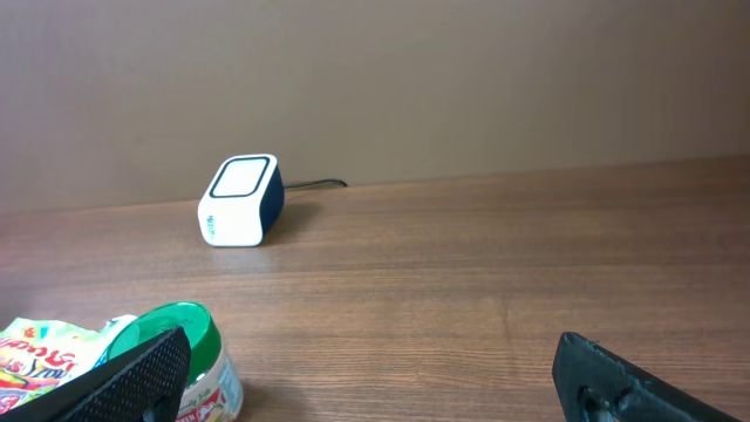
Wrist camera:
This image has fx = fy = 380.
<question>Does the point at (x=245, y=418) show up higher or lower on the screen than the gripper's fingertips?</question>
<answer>lower</answer>
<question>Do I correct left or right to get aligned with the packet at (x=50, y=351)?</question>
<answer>left</answer>
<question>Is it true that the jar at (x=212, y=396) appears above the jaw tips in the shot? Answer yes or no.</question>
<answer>no</answer>
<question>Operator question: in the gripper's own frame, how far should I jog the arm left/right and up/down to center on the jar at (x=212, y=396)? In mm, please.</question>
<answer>left: 101 millimetres, down: 137 millimetres</answer>
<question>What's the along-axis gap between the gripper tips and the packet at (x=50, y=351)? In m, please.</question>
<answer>0.173 metres</answer>
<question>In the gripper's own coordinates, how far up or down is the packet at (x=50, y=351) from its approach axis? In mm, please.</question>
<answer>down: 177 millimetres</answer>
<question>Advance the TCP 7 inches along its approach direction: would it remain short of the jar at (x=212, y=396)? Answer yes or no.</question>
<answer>no</answer>
